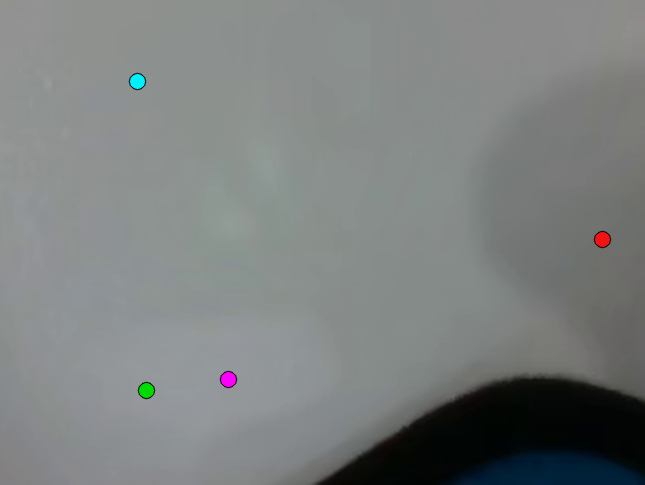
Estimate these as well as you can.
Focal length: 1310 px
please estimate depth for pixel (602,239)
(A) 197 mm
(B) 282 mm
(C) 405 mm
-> A
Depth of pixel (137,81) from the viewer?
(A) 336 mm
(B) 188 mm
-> B
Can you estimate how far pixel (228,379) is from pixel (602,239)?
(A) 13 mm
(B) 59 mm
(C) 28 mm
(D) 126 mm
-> B
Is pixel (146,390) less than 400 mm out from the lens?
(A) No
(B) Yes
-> B
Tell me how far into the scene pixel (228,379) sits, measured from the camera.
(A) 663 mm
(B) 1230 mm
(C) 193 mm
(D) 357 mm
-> C
